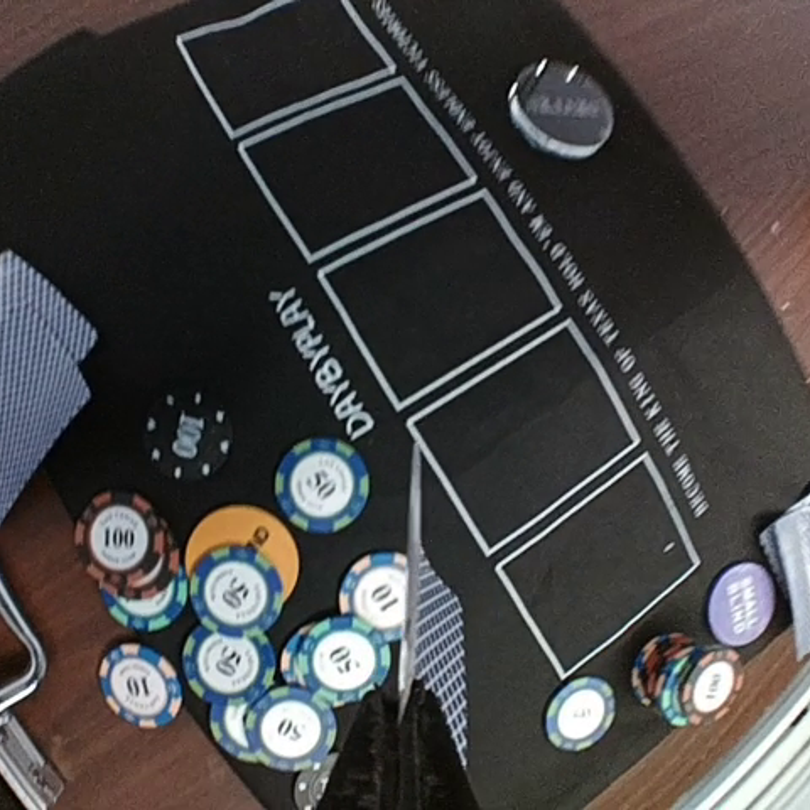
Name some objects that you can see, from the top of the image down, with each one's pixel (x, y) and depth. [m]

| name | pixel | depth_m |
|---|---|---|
| black poker chip | [561, 110] | 0.271 |
| black poker chip | [188, 436] | 0.226 |
| blue poker chip | [321, 485] | 0.237 |
| orange poker chip | [253, 527] | 0.230 |
| blue poker chip | [233, 589] | 0.223 |
| blue poker chip | [373, 589] | 0.237 |
| blue poker chip | [152, 615] | 0.217 |
| blue poker chip | [340, 658] | 0.228 |
| blue poker chip | [287, 662] | 0.227 |
| blue poker chip | [218, 667] | 0.217 |
| blue poker chip | [674, 672] | 0.230 |
| blue poker chip | [137, 682] | 0.213 |
| blue poker chip | [579, 714] | 0.247 |
| blue poker chip | [226, 721] | 0.213 |
| blue poker chip | [291, 729] | 0.218 |

